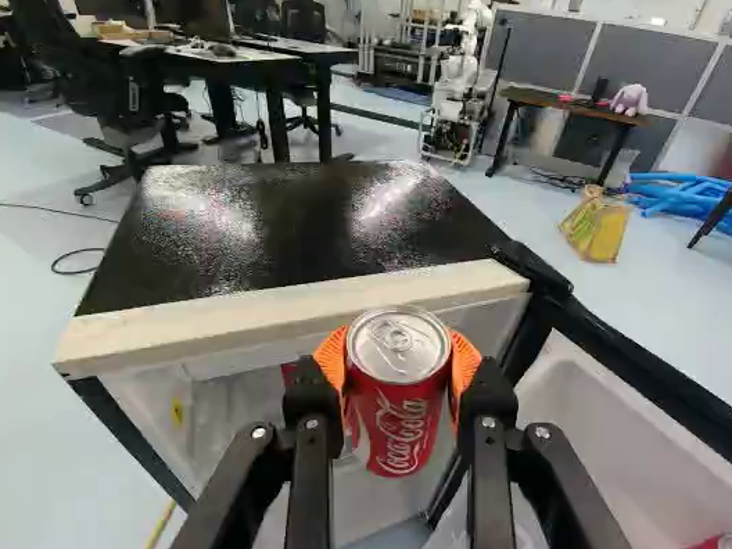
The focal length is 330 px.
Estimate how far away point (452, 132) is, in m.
2.865
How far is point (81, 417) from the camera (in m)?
0.960
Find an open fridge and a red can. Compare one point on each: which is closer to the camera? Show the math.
Open fridge: pixel (290, 228), depth ≈ 40.8 cm
Red can: pixel (398, 408), depth ≈ 15.1 cm
Comparison: 15.1 < 40.8
Closer to the camera: red can
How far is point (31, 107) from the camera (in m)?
3.125
